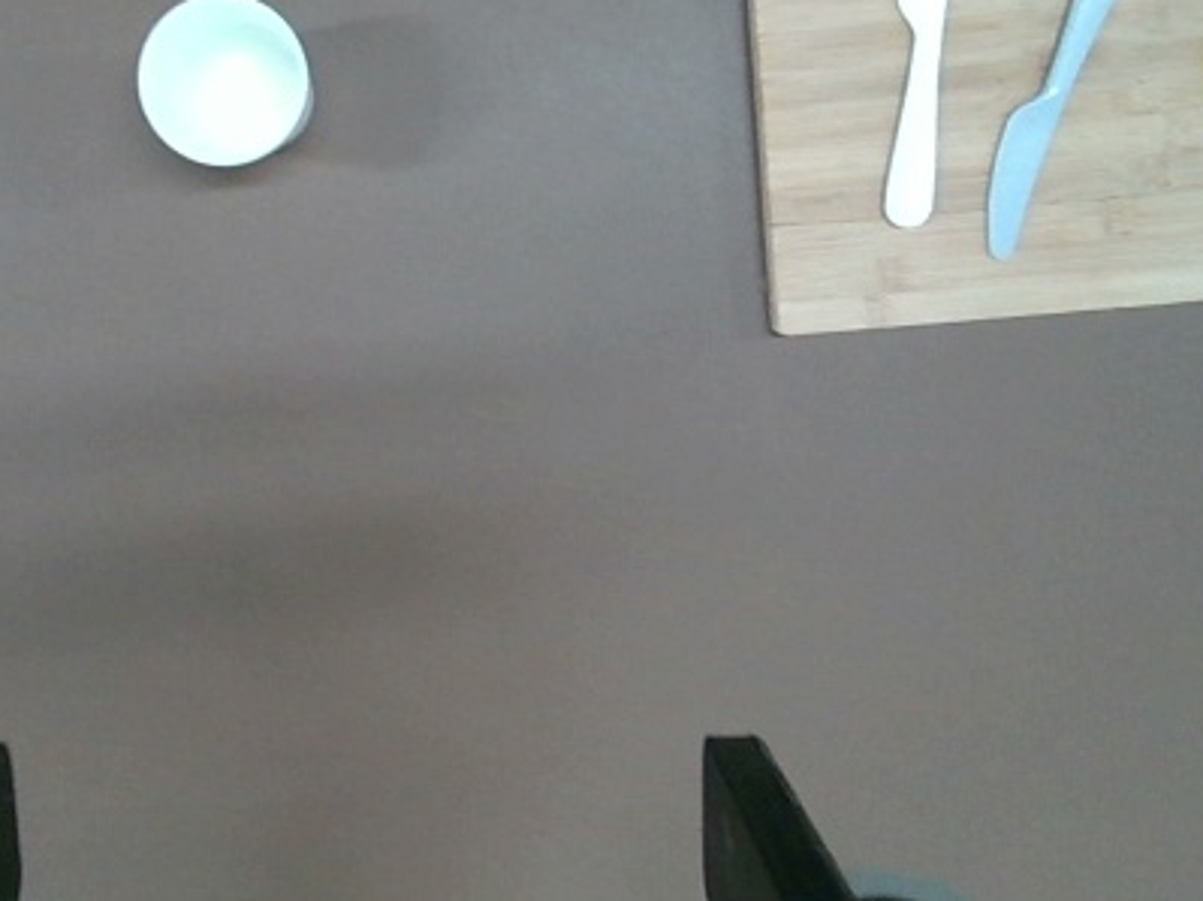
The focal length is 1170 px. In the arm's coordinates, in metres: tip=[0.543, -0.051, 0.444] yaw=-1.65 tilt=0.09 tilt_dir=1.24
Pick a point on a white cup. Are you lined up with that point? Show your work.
White cup: pixel (224, 67)
Where the gripper would land: (482, 370)
Error right in the image ≈ -0.120 m
Error up in the image ≈ 0.151 m
Image right, in the arm's axes = (cos(yaw), sin(yaw)) = (cos(-1.65), sin(-1.65)) = (-0.079, -0.997)
Image up, in the arm's axes = (-sin(yaw), cos(yaw)) = (0.997, -0.079)
Move = error right × image right + error up × image up = -0.120 × (-0.079, -0.997) + 0.151 × (0.997, -0.079) = (0.160, 0.108) m
New position = tip + move = (0.543, -0.051) + (0.160, 0.108) = (0.703, 0.057) m
Length of the move = √(0.160² + 0.108²) = 0.193 m
Lined up (within 0.02 m)? 0.193 ≥ 0.02, so no
